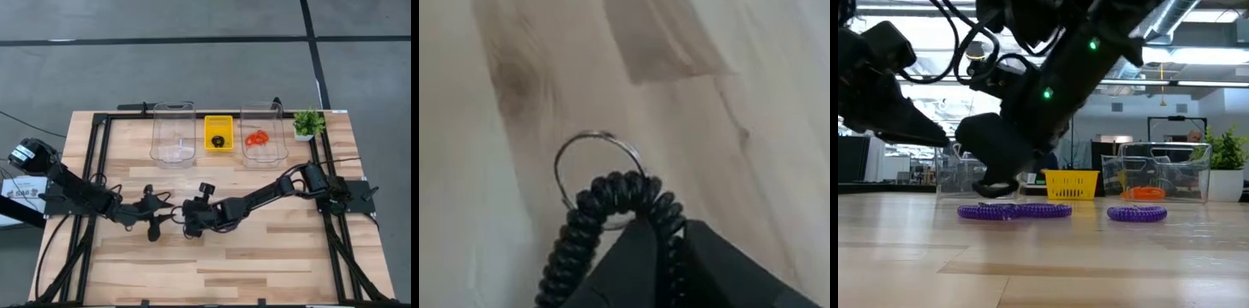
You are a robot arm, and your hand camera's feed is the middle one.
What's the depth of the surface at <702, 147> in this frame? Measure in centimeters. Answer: I'd say 17 cm.
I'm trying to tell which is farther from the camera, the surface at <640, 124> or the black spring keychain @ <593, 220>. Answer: The farther one is the surface at <640, 124>.
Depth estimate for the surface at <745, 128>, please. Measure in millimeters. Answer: Maybe 174 mm.
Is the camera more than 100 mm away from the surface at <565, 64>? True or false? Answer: true
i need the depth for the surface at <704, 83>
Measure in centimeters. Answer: The depth is 18 cm.
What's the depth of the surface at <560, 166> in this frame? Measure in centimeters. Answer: Roughly 14 cm.
